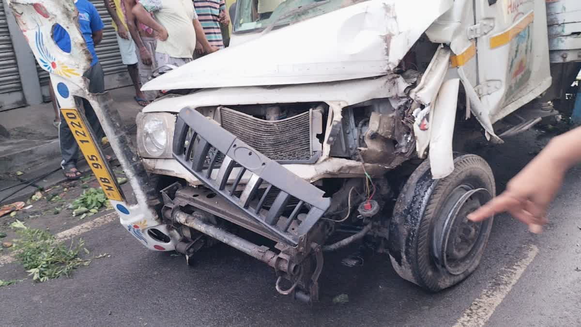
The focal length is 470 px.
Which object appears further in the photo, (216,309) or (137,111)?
(137,111)

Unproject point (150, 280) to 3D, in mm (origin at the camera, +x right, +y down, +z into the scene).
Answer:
(-968, 809, 3277)

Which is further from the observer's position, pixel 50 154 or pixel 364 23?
pixel 50 154

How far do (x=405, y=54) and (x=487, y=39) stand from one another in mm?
885

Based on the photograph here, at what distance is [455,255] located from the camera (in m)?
2.76

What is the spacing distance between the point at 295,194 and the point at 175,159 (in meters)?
0.85

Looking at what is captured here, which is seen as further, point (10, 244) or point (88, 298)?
point (10, 244)

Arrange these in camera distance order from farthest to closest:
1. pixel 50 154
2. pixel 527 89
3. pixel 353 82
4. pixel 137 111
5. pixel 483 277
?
pixel 137 111, pixel 50 154, pixel 527 89, pixel 483 277, pixel 353 82

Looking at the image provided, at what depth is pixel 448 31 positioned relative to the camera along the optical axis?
2.59m

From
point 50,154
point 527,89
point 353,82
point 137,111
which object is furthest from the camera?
point 137,111

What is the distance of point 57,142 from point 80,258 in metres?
2.93

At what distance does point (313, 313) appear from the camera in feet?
9.12

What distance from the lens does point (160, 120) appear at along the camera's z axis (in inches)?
110

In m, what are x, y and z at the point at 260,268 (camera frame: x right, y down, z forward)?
(-0.21, 0.73, 3.28)

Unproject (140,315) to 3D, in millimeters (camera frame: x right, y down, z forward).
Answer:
(-919, 930, 2912)

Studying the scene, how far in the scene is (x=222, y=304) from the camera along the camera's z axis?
2.94 metres

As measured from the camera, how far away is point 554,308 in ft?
8.69

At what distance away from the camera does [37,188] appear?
525 centimetres

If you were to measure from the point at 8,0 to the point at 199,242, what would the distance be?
1.75 m

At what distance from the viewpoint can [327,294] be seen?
9.65 ft

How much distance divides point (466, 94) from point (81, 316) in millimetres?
2703

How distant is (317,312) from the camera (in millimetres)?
2787

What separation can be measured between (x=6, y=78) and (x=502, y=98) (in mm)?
6638
